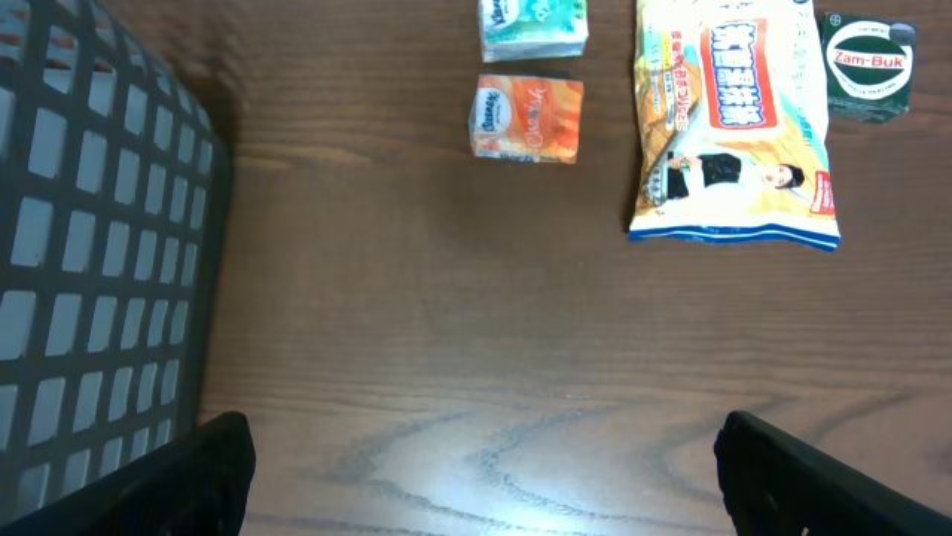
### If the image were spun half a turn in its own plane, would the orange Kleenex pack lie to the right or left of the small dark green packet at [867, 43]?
right

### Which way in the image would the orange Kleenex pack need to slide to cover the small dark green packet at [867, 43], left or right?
right

